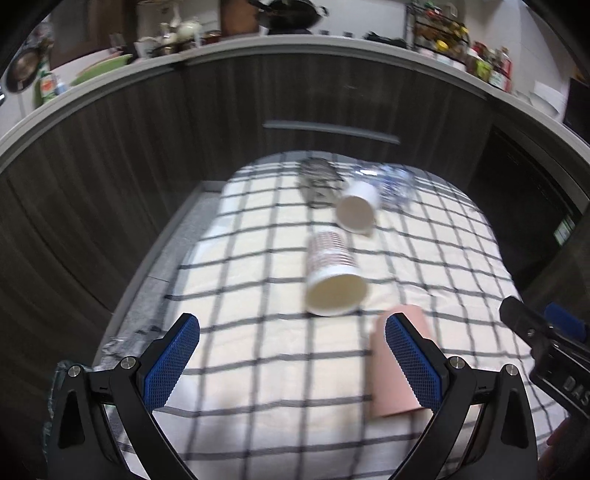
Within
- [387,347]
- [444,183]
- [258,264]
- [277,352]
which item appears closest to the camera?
[387,347]

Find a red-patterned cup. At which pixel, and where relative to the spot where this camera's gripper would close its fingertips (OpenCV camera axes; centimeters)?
(332, 273), offset (3.9, -1.2, 8.8)

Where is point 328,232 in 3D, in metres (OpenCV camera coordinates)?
(0.044, -0.022, 0.282)

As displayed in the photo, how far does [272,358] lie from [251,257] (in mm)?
145

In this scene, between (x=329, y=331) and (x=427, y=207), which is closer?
(x=329, y=331)

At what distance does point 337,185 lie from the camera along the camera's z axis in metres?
0.368

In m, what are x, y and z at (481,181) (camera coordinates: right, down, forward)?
(0.830, -0.305, 0.708)

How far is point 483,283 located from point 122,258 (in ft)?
3.412

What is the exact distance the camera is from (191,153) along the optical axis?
3.266 ft

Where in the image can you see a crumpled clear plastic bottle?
[395, 183]

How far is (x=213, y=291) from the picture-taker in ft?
0.917

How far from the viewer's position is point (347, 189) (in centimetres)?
34.0

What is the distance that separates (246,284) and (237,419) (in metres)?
0.167

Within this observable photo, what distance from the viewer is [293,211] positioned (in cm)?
38.5

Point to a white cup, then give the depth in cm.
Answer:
(358, 209), 32.3 cm

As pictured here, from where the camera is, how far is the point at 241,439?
0.160 meters

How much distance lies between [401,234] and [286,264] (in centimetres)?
20.3

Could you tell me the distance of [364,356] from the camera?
0.739ft

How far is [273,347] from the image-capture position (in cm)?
23.4

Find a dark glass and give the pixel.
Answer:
(319, 181)

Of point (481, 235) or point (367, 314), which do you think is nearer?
point (367, 314)
